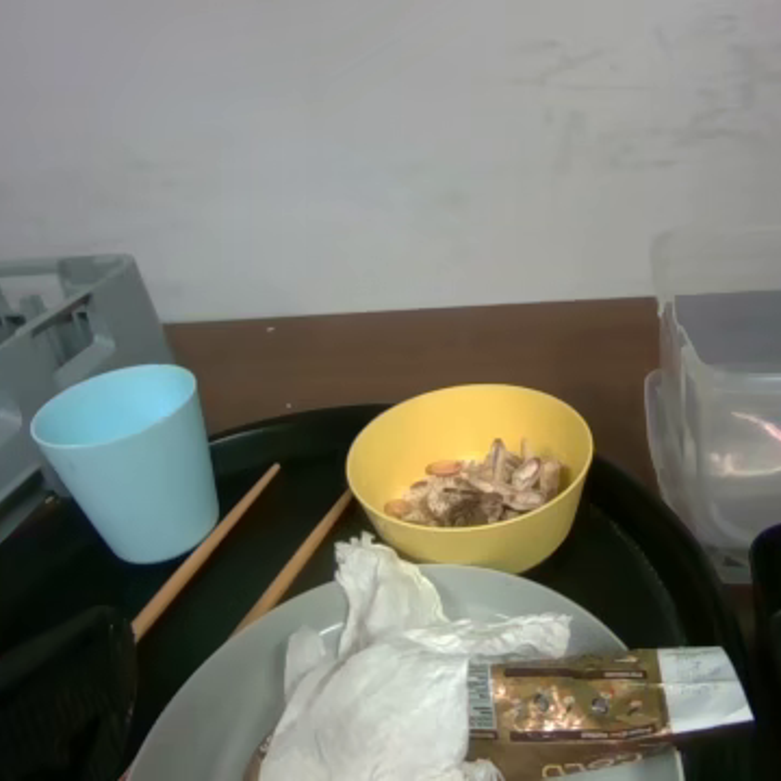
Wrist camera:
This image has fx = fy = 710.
[request] How much do the fingers need to go left or right to get in line with the gold-brown wrapper located at (591, 701) (inches)?
[reply] 1.6 inches to the right
[request] From the end effector's own viewpoint, up or down to point at the gold-brown wrapper located at (591, 701)?
[reply] Down
[request] Forward distance along the gripper's pointing direction, fingertips to the gold-brown wrapper located at (591, 701) (inches)?
[reply] About 3.6 inches
